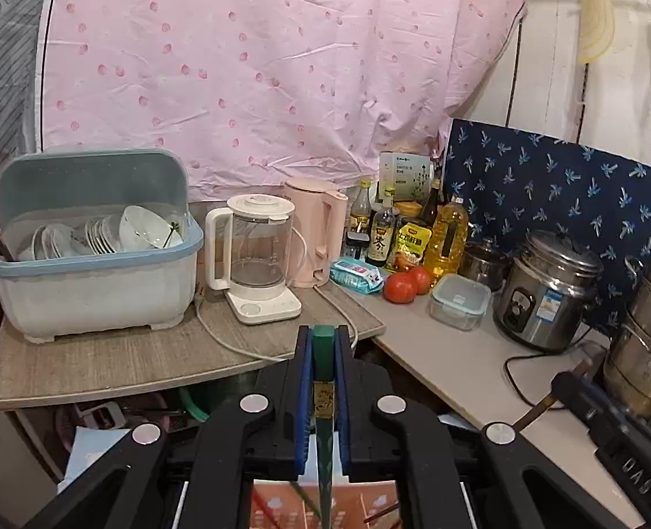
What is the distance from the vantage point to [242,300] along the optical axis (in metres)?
0.71

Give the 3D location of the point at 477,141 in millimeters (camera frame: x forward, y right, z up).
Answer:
(1116, 542, 430)

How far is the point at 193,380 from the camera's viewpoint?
0.53 meters

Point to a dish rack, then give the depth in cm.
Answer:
(93,266), 45.7 cm

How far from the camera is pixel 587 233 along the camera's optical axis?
834 mm

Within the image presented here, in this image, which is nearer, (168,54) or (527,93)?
(168,54)

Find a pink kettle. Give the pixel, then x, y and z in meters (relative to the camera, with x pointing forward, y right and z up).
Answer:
[316,232], at (0.802, -0.021, 0.074)

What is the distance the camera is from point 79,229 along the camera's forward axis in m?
0.60

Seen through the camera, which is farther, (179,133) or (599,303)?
(599,303)

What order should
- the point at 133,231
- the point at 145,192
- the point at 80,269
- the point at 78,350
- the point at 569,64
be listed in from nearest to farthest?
1. the point at 80,269
2. the point at 78,350
3. the point at 133,231
4. the point at 145,192
5. the point at 569,64

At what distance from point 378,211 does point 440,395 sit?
637mm

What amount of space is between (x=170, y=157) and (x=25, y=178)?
1.012 feet

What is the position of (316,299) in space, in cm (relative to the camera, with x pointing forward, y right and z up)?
(82.5, -2.1, -8.3)

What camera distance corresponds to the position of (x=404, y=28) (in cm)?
89.3

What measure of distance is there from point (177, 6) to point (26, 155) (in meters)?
0.44

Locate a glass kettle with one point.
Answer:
(257,261)

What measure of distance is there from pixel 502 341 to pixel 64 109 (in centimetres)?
115.1

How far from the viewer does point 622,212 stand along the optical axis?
723 mm

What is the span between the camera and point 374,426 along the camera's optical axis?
75mm

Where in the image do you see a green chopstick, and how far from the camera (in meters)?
(323, 472), 0.112 meters

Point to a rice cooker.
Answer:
(548,289)

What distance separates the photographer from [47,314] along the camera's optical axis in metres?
0.45
